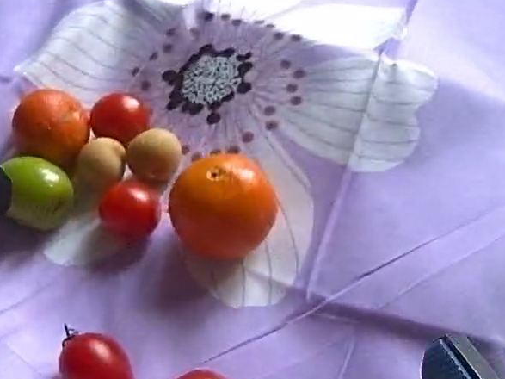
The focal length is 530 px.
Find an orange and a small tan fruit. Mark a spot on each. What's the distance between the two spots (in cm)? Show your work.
Orange: pixel (222, 204), depth ≈ 20.9 cm
Small tan fruit: pixel (102, 154), depth ≈ 25.6 cm
Offset in the image plane ≈ 6.1 cm
Depth offset = 25.6 − 20.9 = 4.7 cm
Total distance = √(offset in the image plane² + depth offset²) = √(6.1² + 4.7²) = 7.7 cm
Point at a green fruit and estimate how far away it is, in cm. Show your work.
Position in the image: (40, 201)
Edge pixels: (35, 156), (44, 229)
Apparent size = √((44 − 35)² + (229 − 156)²) = 74 px
True size ≈ 3.5 cm
Distance from the camera = focal length × true size / apparent size = 530 × 3.5 / 74 = 25.1 cm
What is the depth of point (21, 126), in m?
0.256
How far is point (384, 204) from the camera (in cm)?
22.7
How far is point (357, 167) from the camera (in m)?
0.243
